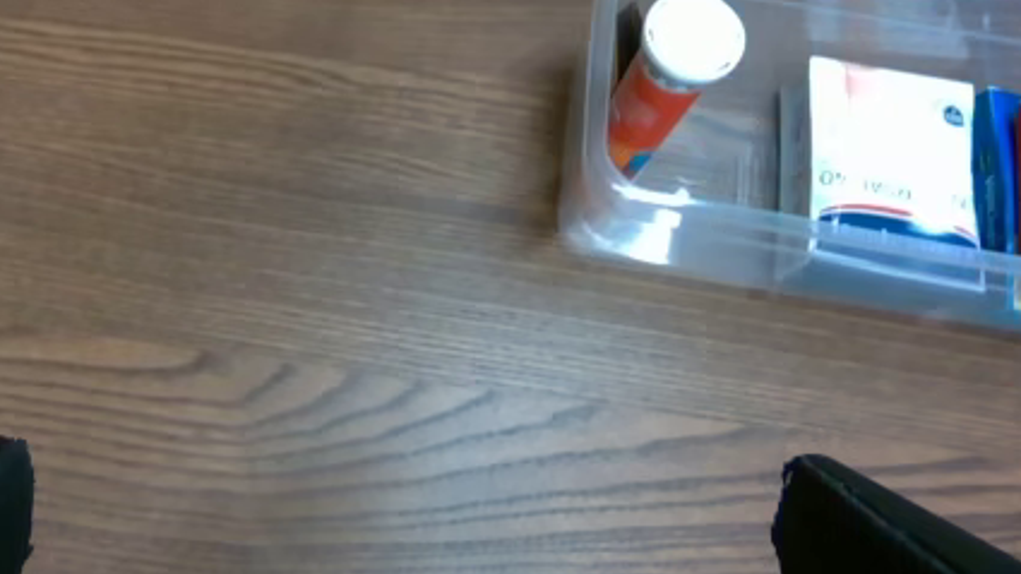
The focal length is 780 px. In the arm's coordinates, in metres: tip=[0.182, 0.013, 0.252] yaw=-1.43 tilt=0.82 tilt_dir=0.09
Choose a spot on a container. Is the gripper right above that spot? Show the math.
Container: pixel (993, 32)
Where the gripper would land: (364, 498)
Offset right in the picture ~ 0.279 m
Offset up in the picture ~ 0.198 m
Picture right, in the arm's axes = (cos(yaw), sin(yaw)) = (cos(-1.43), sin(-1.43)) = (0.140, -0.990)
Picture up, in the arm's axes = (-sin(yaw), cos(yaw)) = (0.990, 0.140)
Move = offset right * picture right + offset up * picture up = 0.279 * (0.140, -0.990) + 0.198 * (0.990, 0.140) = (0.235, -0.248) m
Goal = tip + move = (0.182, 0.013) + (0.235, -0.248) = (0.417, -0.235) m
Length of the move = sqrt(0.235**2 + (-0.248)**2) = 0.342 m
Lined up (within 0.02 m)? 0.342 >= 0.02, so no
